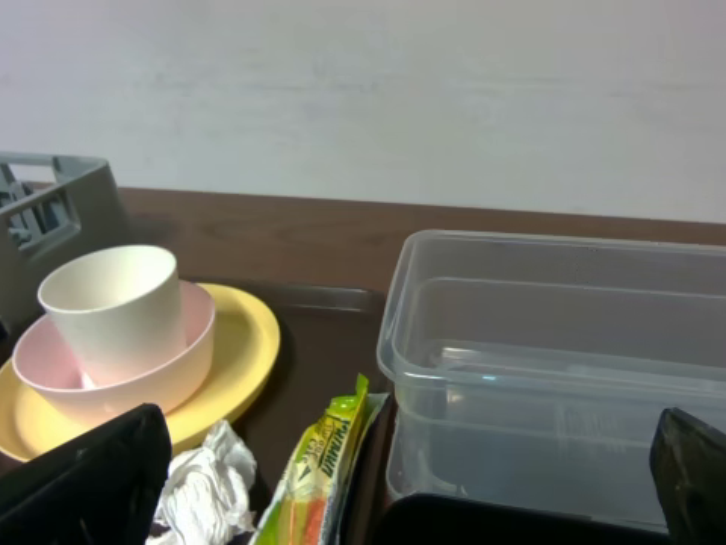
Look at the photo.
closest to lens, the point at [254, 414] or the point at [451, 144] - the point at [254, 414]
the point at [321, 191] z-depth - 641 millimetres
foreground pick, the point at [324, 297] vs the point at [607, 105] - the point at [324, 297]
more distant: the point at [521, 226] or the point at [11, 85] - the point at [11, 85]
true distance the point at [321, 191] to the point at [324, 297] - 241 millimetres
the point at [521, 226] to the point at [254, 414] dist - 368 millimetres
